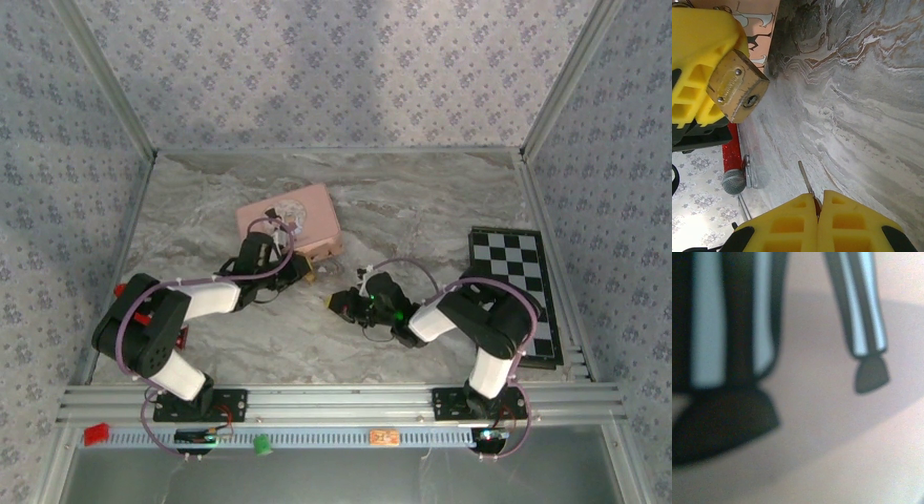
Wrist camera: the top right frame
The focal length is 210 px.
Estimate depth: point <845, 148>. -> 11.8 cm
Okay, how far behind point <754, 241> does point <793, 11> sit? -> 11.3 cm
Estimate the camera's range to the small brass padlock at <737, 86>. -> 10.5 cm
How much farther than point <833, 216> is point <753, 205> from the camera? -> 35.1 cm
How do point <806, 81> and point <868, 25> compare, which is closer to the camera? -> Point <868, 25>
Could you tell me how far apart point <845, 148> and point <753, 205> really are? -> 35.6 cm
